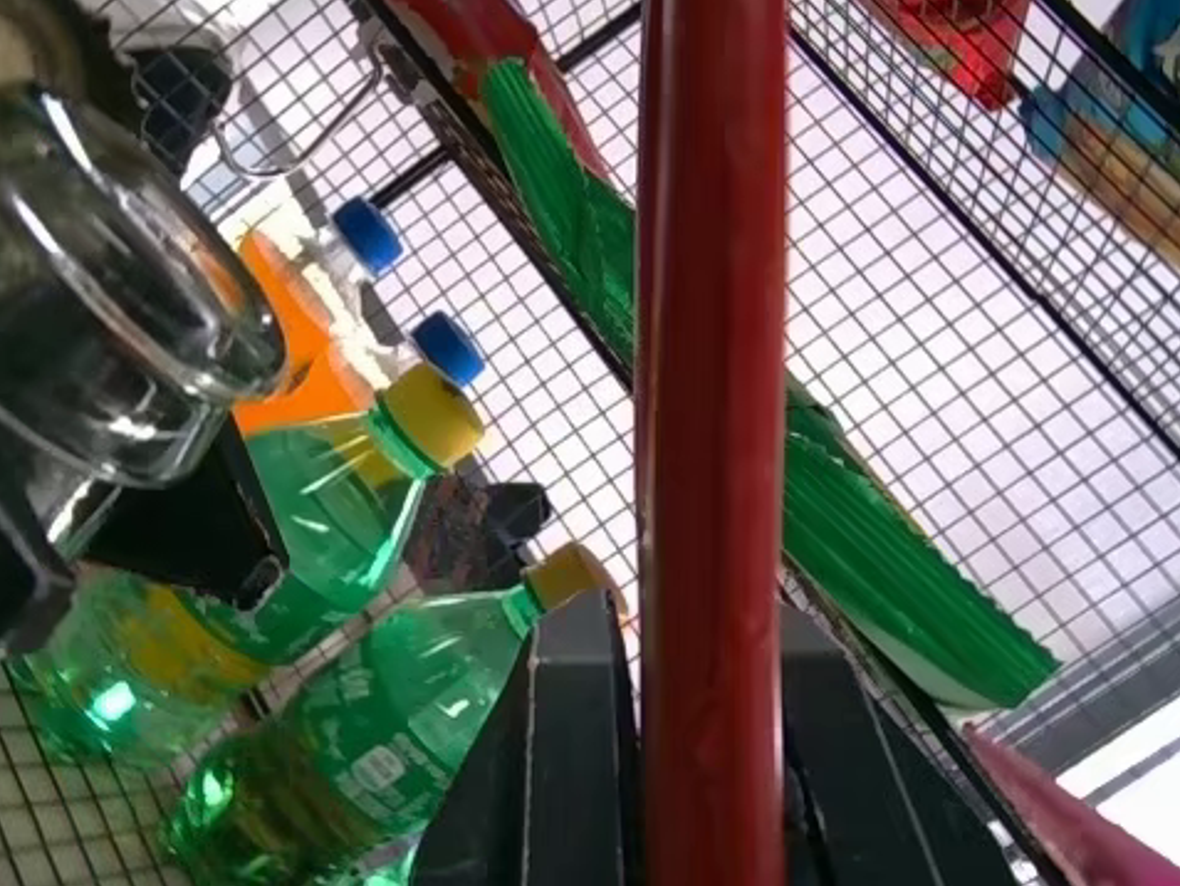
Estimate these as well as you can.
How much jaw opening does the tiny metal cap @ (444, 424) require? Round it.
Answer:
0.02 meters
How far does the camera sit from the tiny metal cap @ (444, 424)? Round it.
Answer:
0.27 meters
How much length does the tiny metal cap @ (444, 424) have? Round it.
Answer:
0.03 meters
